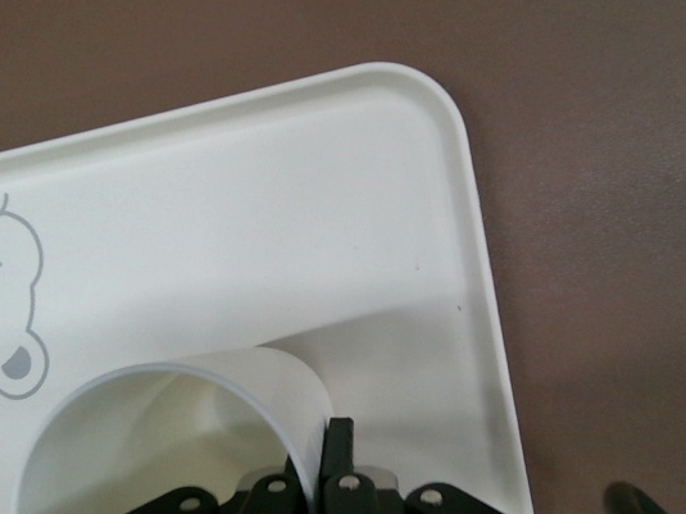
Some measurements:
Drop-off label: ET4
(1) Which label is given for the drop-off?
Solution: The drop-off label is ET4.
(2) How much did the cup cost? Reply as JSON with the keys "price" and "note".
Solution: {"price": null, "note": "The photo doesn't show what the cup cost, so I can't tell."}
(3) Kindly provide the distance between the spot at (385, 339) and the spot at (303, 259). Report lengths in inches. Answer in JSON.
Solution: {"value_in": 1.8}
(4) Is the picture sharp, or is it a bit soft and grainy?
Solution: It is a little soft and grainy, though the main shapes are still clear.
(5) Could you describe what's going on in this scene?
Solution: A white cup lies at the bottom of the view, with black gripper fingers at its rim. Beneath it is a white tray with rounded corners and part of a grey cartoon drawing, resting on a plain brown surface.
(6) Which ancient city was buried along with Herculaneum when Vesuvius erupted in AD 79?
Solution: Pompeii
